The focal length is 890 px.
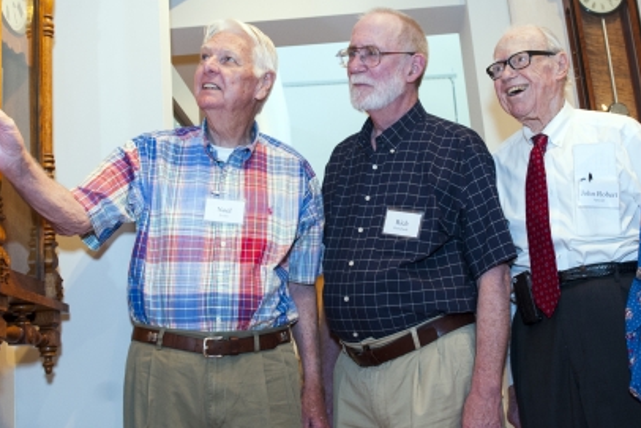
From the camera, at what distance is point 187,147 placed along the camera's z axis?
219 cm

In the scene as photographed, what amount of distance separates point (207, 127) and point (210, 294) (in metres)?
0.45

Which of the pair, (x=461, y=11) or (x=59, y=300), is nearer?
(x=59, y=300)

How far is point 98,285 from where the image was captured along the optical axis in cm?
261

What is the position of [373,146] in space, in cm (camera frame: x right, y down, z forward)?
(13, -17, 224)

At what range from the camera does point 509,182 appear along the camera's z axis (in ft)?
7.42

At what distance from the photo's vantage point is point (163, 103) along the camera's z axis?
274 centimetres

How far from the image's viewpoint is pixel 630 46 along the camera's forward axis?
11.0 feet

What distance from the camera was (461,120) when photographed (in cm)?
656

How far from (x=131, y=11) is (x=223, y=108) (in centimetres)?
81

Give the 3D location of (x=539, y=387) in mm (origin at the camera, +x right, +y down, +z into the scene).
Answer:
(488, 387, 1981)

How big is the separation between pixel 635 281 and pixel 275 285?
814mm

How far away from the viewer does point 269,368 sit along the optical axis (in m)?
2.03

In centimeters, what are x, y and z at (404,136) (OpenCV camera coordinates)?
(21, -19, 220)

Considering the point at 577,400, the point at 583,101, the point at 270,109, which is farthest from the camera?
the point at 270,109

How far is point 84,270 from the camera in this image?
261cm

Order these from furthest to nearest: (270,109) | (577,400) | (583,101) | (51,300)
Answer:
(270,109) > (583,101) > (51,300) > (577,400)

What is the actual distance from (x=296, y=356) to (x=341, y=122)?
4577 mm

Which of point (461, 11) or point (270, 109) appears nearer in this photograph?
point (461, 11)

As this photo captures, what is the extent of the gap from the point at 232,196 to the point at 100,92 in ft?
2.74

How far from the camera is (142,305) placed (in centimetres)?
204

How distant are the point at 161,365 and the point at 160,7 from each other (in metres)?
1.29
